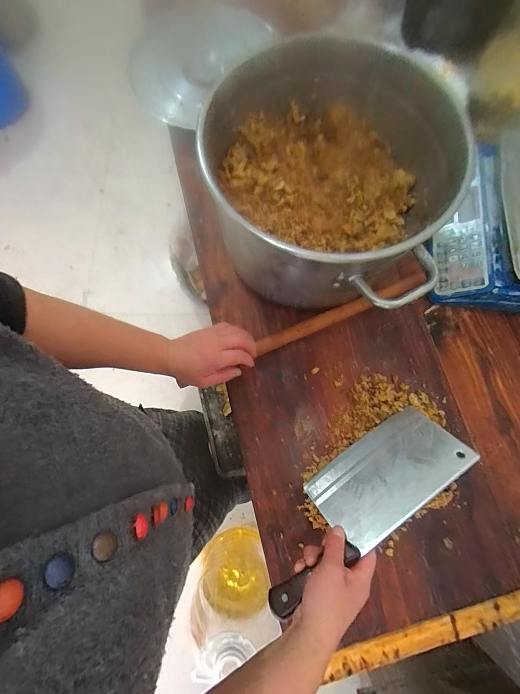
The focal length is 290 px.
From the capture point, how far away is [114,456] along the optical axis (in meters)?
0.20

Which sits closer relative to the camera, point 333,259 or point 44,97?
point 333,259

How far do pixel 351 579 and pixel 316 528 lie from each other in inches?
5.17

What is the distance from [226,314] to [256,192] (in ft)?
0.68

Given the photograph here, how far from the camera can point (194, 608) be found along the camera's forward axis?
0.83m

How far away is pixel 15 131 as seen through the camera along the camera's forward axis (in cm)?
114.0

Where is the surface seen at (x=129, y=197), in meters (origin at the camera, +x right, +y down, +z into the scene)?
(-0.549, -0.630, 1.220)

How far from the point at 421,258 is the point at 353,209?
0.14 m

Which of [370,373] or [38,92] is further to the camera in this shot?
[38,92]

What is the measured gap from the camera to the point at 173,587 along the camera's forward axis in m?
0.22

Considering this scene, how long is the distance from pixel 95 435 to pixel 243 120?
0.49m

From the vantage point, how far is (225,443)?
0.96 meters

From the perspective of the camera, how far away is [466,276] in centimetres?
49.1

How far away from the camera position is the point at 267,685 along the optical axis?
0.26m

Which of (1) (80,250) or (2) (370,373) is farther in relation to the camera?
(1) (80,250)

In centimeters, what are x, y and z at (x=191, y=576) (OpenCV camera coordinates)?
(-21.3, 71.8, 90.7)

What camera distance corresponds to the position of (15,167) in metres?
1.16

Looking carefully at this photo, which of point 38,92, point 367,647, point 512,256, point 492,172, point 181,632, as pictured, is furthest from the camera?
point 38,92

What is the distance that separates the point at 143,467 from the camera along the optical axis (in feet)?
0.76

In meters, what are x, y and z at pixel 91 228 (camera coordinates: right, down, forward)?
(-0.701, -0.490, 1.203)

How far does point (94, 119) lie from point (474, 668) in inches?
87.22

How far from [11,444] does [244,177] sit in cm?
44.4

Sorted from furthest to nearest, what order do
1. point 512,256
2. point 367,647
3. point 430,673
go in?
point 430,673
point 512,256
point 367,647
